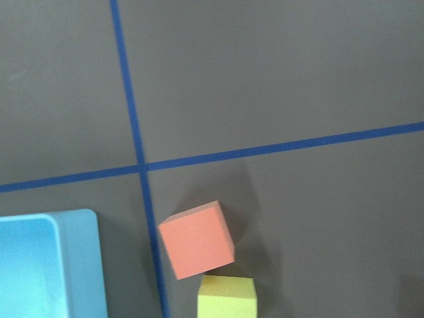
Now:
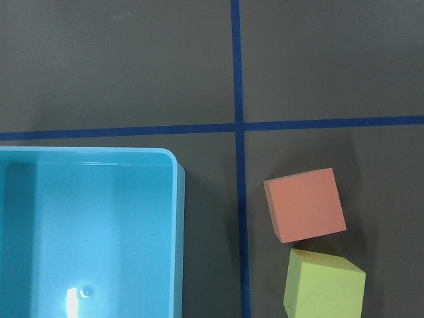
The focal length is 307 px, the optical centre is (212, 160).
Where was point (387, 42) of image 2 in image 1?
[270, 70]
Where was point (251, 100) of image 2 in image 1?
[150, 141]
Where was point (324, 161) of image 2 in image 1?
[223, 192]
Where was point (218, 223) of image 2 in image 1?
[134, 261]
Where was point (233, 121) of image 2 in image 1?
[135, 163]
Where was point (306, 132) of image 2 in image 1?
[204, 166]
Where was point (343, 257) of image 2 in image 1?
[251, 278]
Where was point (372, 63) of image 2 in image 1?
[258, 93]
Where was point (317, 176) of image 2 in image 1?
[202, 215]
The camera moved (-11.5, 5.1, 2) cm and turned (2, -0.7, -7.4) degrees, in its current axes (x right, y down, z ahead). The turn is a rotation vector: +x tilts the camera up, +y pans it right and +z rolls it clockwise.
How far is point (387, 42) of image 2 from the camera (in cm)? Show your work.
Same point in image 1: (270, 70)
Lens distortion: small
Corrected for the turn = (270, 70) rotated by (-2, 0.7, 7.4) degrees = (284, 90)
Shift in x = 284 - 387 = -103 px
Pixels from centre = 284 - 212 = 72 px
Depth = (focal length * move right - pixels from centre * move ahead) / shift = (307 * (-11.5) - 72 * 2) / (-103) = (-3530.5 - 144) / (-103) = -3674.5 / (-103) = 35.7 cm
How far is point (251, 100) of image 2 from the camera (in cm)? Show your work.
Same point in image 1: (150, 141)
Lens distortion: small
Corrected for the turn = (150, 141) rotated by (-2, 0.7, 7.4) degrees = (156, 144)
Shift in x = 156 - 251 = -95 px
Pixels from centre = 156 - 212 = -56 px
Depth = (focal length * move right - pixels from centre * move ahead) / shift = (307 * (-11.5) - (-56) * 2) / (-95) = (-3530.5 - (-112)) / (-95) = -3418.5 / (-95) = 36.0 cm
